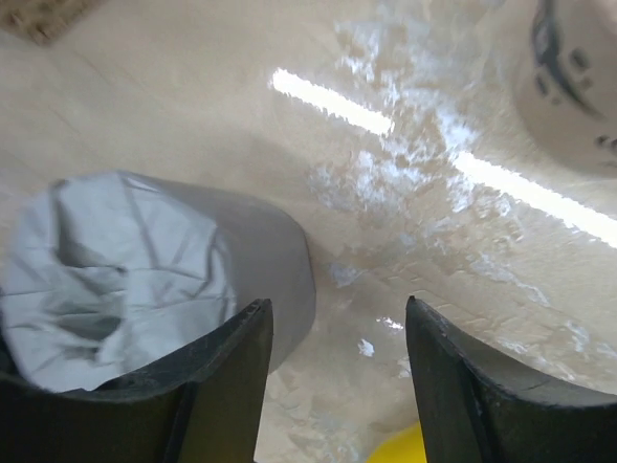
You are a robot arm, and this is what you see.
jaw tip to the tan paper towel roll distance - 112 mm
